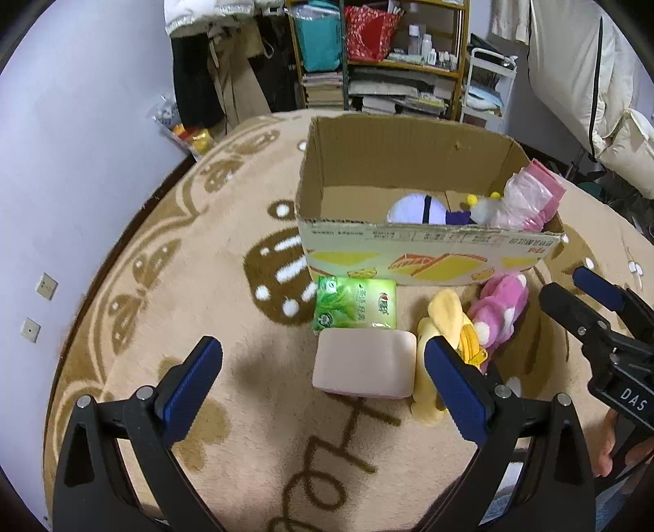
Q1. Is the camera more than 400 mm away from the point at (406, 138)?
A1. No.

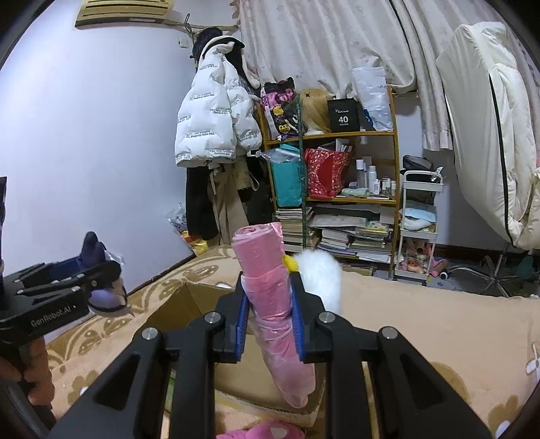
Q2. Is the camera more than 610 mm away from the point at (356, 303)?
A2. No.

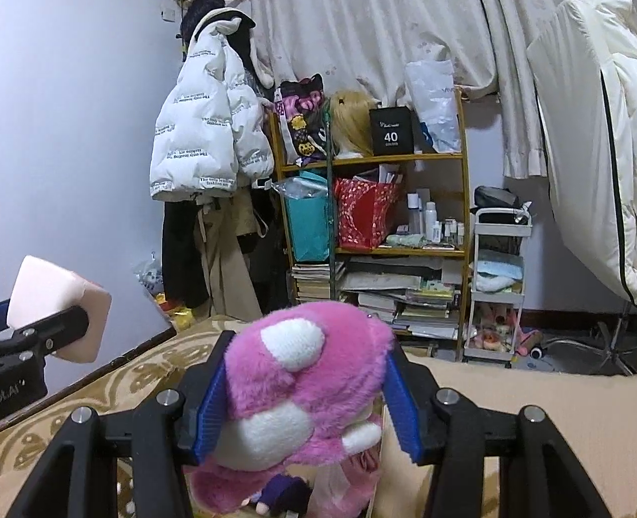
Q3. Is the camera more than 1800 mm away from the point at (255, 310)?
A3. No.

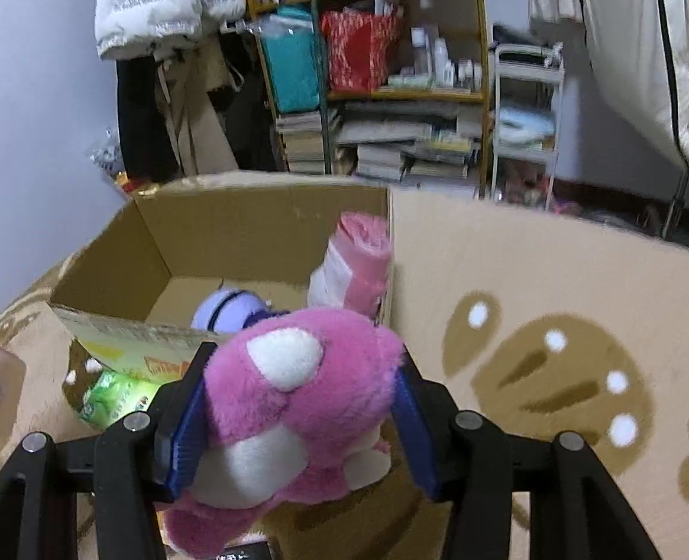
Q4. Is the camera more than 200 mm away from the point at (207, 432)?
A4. No.

